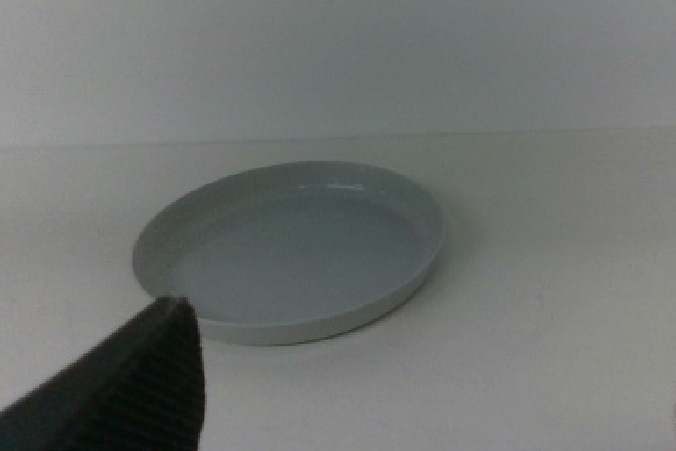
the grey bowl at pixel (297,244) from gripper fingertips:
389 mm.
